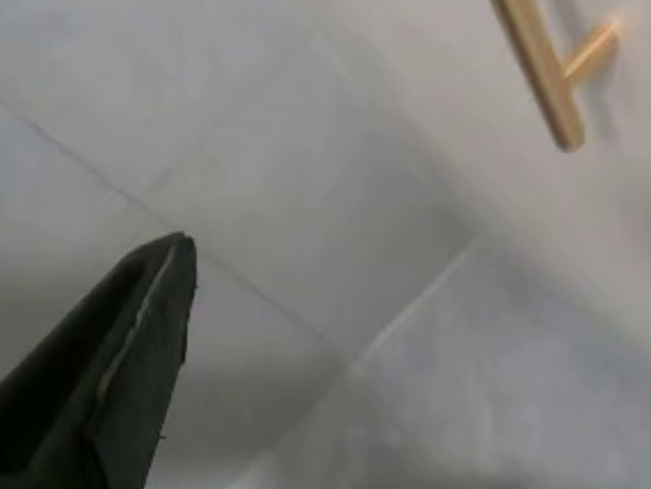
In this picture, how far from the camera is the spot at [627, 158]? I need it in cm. 32 cm.
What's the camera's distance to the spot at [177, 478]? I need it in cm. 94 cm.
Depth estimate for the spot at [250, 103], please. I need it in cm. 68 cm.
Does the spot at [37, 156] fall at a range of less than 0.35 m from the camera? No.
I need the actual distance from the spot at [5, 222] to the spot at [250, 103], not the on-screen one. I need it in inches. 9 in.
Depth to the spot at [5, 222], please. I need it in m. 0.64 m.
